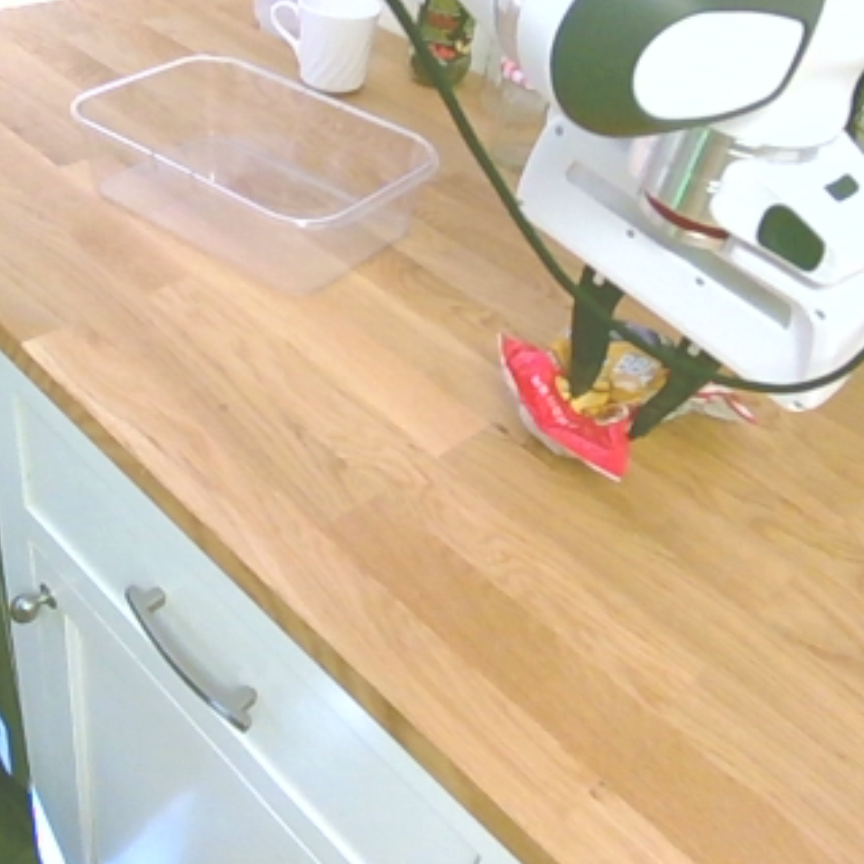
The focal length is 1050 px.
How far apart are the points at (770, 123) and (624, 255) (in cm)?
12.2
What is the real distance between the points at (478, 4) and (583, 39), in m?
0.075
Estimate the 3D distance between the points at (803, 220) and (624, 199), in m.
0.108
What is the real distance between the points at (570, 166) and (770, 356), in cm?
14.4
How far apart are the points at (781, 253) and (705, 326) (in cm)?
7.3
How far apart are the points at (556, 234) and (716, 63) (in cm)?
20.4
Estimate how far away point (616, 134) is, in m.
0.413
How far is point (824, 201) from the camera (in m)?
0.461
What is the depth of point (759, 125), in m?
0.449
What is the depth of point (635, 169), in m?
0.506
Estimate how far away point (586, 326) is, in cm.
60.7
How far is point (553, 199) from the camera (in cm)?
58.1
